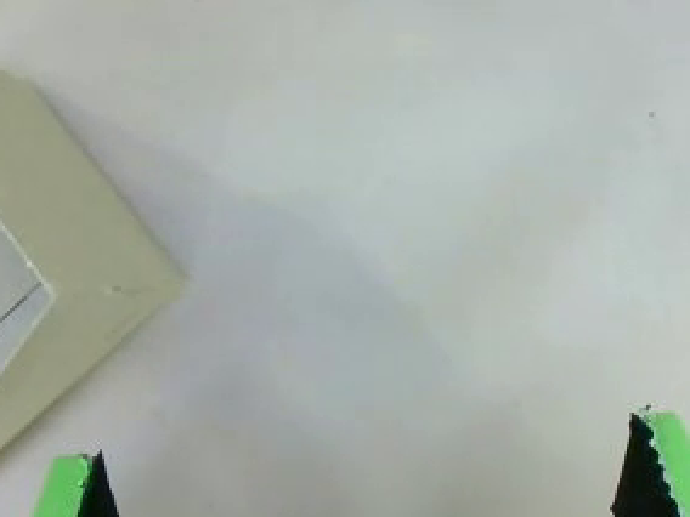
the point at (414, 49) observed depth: 9.5 inches.
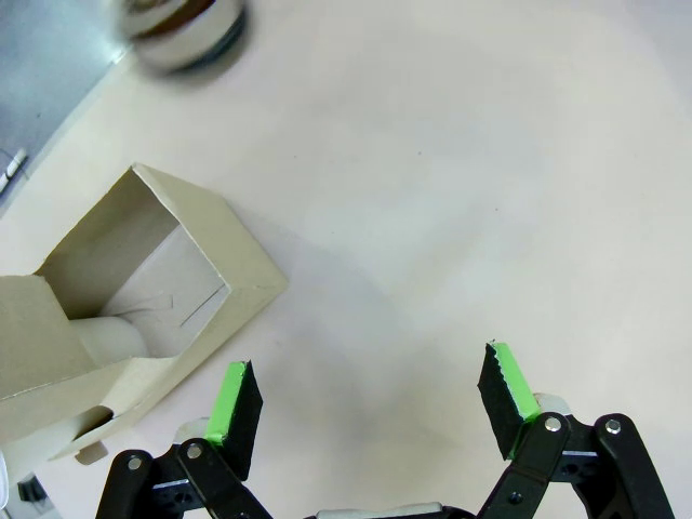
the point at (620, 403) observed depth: 8.3 inches.
